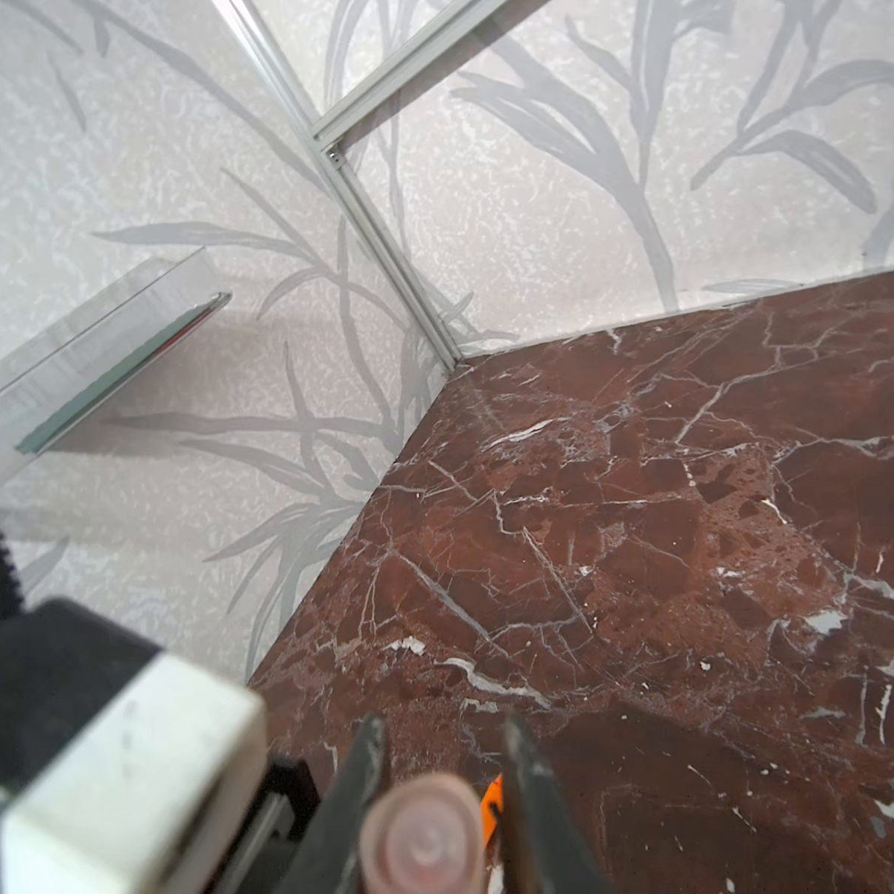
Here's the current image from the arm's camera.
<question>Figure out the distance from the fingertips to the pale pinkish pen cap. (Unit: metres)</question>
<answer>0.021 m, roughly.</answer>
